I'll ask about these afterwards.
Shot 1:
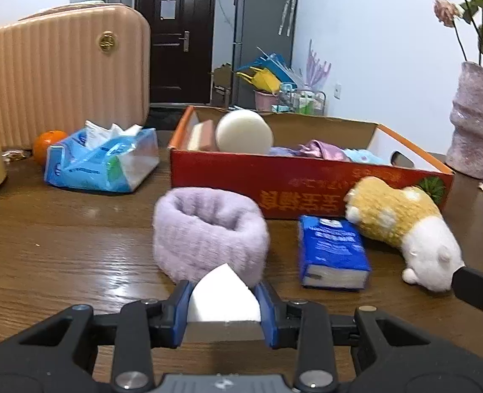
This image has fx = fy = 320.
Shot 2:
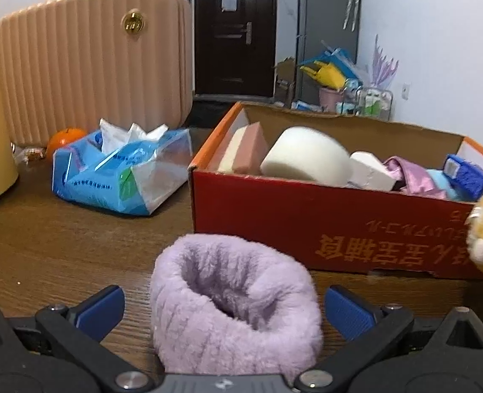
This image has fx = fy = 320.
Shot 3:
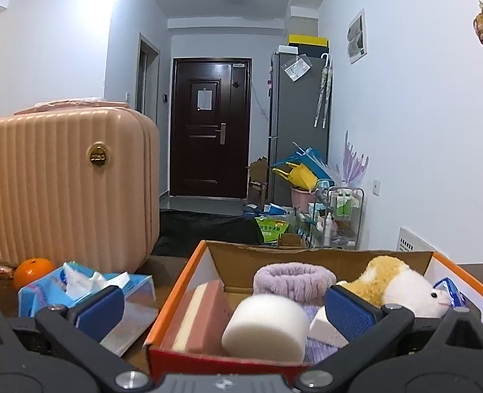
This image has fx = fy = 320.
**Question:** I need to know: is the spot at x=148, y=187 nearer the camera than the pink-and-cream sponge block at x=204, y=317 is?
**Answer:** No

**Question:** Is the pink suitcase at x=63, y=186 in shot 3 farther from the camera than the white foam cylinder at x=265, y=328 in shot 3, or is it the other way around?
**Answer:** The farther one is the pink suitcase.

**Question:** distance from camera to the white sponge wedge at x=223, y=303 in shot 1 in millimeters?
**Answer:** The depth is 136 mm.

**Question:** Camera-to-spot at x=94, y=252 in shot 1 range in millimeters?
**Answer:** Around 257 mm.

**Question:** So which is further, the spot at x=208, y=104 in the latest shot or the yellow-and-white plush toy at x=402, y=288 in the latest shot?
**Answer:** That would be the spot at x=208, y=104 in the latest shot.

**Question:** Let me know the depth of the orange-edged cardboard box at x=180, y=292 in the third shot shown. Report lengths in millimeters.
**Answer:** 264 mm.

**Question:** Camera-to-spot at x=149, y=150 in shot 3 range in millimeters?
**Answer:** Estimated at 421 mm.

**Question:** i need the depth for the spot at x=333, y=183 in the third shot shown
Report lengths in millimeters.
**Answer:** I'd say 2278 mm.

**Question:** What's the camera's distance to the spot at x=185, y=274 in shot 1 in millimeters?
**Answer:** The camera is 216 mm from the spot at x=185, y=274 in shot 1.

